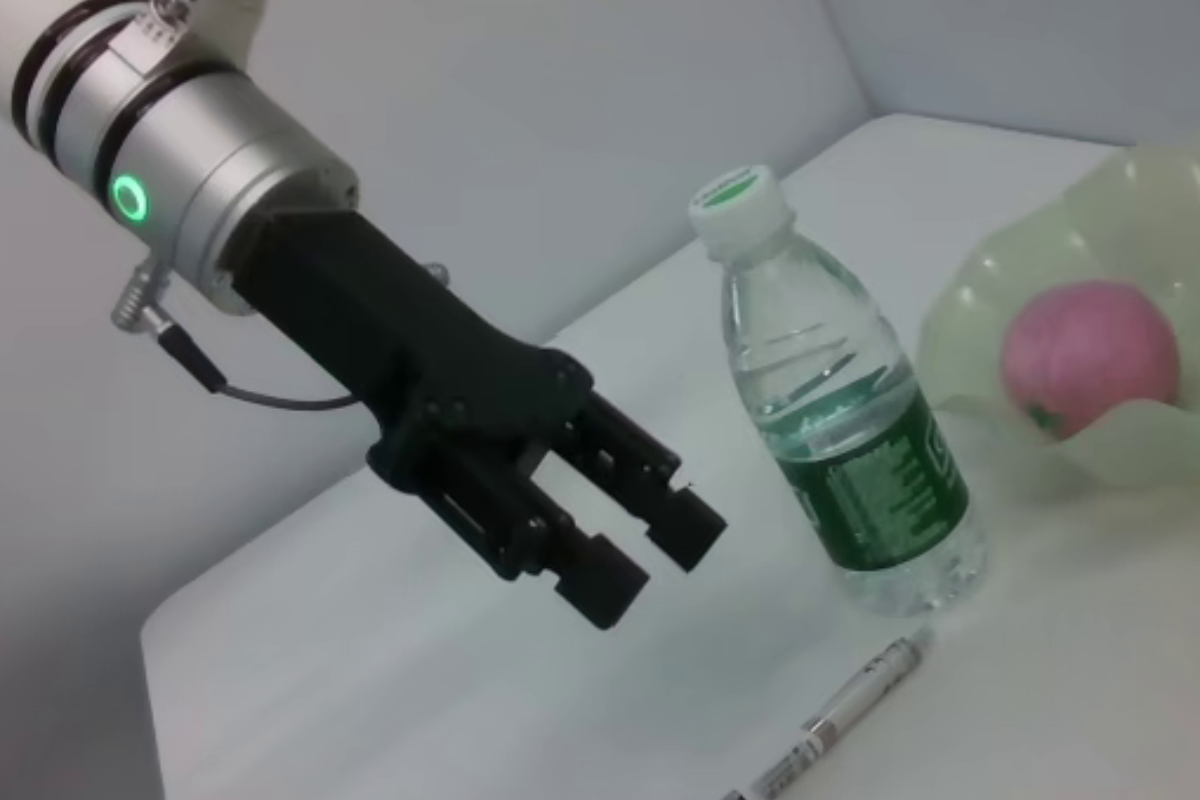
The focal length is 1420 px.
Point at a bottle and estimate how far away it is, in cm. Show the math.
Position in the image: (842, 423)
Edges: (717, 181), (945, 604)
Size in pixels = √((945 − 717)² + (604 − 181)²) = 481 px
Physical size ≈ 18.3 cm
Depth = focal length × physical size / size in pixels = 1420 × 18.3 / 481 = 54.0 cm
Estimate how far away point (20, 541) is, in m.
0.869
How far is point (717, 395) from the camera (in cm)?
77.7
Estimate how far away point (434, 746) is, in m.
0.625
